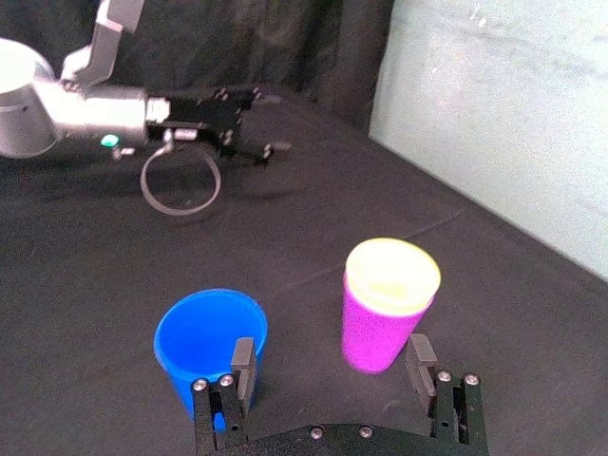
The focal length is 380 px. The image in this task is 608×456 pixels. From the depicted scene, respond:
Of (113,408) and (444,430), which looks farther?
(113,408)

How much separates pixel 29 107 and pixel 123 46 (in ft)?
1.473

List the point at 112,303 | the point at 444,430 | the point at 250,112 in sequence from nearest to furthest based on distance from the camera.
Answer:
1. the point at 444,430
2. the point at 112,303
3. the point at 250,112

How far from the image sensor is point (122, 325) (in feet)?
1.021

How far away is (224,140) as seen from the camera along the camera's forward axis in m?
0.388

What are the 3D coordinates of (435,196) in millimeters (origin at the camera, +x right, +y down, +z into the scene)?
(181, -54, 530)

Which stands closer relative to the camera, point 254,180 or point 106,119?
point 106,119

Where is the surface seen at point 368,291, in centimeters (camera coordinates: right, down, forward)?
(4.0, 3.8, 24.7)

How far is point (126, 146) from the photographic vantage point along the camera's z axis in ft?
1.295

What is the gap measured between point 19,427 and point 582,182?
2.629 ft

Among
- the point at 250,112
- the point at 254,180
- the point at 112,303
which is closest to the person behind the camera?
the point at 112,303

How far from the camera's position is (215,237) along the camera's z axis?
1.355ft

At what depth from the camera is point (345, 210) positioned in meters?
0.480

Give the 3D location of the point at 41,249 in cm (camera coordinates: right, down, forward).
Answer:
(-26.9, 1.5, 37.3)

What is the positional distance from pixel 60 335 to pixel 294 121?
0.531m

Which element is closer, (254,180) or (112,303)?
(112,303)

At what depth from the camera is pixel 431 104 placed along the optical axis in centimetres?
86.8

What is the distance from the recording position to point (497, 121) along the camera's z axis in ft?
2.434

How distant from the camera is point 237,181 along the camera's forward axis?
0.511 m

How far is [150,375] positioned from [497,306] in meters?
0.321

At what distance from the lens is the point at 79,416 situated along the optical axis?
0.822 ft

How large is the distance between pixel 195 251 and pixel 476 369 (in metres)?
0.288

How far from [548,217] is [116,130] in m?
0.732
